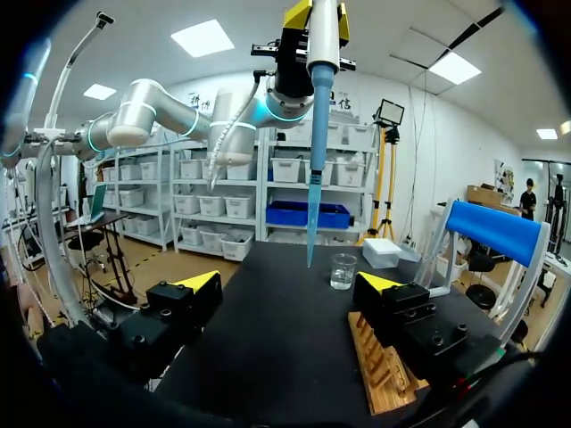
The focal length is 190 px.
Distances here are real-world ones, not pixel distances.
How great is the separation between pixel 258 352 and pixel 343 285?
0.285 m

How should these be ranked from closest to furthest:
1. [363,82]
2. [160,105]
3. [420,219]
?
[160,105] → [363,82] → [420,219]

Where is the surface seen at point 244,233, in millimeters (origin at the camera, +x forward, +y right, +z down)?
(2196, -531, 295)

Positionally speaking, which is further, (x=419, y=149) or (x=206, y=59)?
(x=419, y=149)

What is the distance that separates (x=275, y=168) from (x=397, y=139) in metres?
1.365

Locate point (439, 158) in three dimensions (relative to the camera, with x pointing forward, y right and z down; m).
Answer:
(2.150, 2.319, -0.776)

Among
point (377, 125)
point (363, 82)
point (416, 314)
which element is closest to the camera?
point (416, 314)

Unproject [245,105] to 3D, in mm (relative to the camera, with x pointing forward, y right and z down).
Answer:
(290, -77, -181)

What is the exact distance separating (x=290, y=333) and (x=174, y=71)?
3.338m

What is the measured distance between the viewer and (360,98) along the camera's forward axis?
2129 millimetres

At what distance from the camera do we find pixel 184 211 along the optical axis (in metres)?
2.026

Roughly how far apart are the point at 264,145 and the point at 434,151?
2.506 meters

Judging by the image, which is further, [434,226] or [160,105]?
[434,226]

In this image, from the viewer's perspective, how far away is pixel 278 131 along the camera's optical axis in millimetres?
2139

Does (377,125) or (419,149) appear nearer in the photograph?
(377,125)

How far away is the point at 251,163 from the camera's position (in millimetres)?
1953

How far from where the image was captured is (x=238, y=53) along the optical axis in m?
1.747

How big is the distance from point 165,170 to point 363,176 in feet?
8.678

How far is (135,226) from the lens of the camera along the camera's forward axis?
223.6 cm

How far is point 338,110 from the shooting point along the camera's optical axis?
2.189m

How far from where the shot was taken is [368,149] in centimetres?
172.7

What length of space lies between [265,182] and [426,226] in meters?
2.467

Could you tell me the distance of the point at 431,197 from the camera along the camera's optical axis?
2.261 meters
